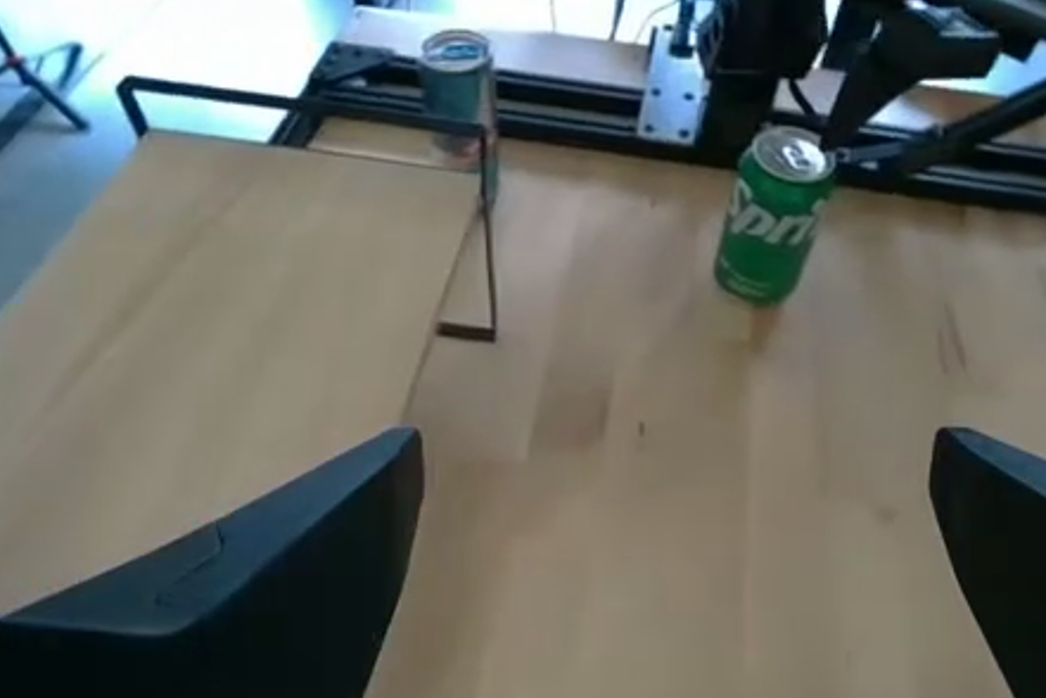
[request] Rotate the picture 270 degrees clockwise. Does the green can @ (x=783, y=186) end up below or above the slim can @ (x=456, y=48)?
A) above
B) below
[reply] A) above
[request] If every pixel's x is replaced by image width minus x, does the green can @ (x=783, y=186) then sit to the right or left of the slim can @ (x=456, y=48)?
A) left
B) right
[reply] A) left
